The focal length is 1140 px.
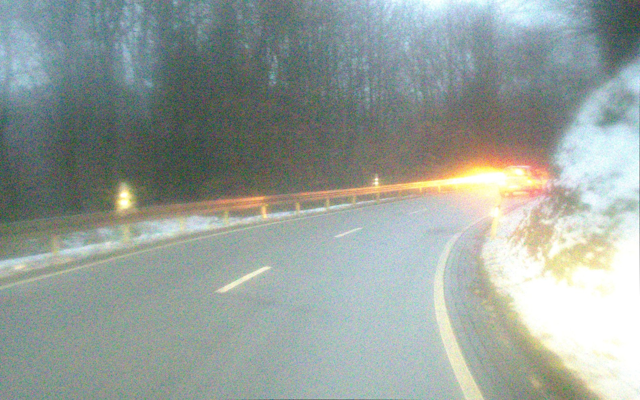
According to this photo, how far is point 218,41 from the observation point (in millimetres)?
41315

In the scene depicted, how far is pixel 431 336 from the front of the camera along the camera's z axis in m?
11.2

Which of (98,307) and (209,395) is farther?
(98,307)

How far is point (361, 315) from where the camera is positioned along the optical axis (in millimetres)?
12637

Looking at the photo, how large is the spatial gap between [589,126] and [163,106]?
2611 centimetres

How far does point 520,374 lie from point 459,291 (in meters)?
6.30

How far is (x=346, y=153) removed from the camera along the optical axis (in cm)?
6592

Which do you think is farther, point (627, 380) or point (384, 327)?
point (384, 327)

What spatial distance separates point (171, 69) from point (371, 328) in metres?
32.0

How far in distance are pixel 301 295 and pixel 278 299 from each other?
0.66 meters

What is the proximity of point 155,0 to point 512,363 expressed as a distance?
29510mm

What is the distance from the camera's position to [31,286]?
51.0 feet

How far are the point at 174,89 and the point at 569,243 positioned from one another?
29476 mm

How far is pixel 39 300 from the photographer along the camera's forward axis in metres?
13.9

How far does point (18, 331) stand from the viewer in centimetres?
1102

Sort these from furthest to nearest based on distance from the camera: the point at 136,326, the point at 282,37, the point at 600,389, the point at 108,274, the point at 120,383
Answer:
the point at 282,37 > the point at 108,274 > the point at 136,326 > the point at 120,383 > the point at 600,389

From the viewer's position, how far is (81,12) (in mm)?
31313

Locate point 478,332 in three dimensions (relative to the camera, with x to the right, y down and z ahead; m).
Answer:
(1.64, 1.38, 11.63)

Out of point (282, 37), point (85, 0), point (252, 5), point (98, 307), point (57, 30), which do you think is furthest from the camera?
point (282, 37)

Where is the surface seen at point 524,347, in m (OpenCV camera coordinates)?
(1.87, 1.37, 10.35)

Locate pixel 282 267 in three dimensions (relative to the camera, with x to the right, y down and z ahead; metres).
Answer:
(-0.57, 1.15, 18.56)

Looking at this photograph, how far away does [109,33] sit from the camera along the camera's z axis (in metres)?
37.2

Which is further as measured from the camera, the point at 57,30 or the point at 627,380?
the point at 57,30
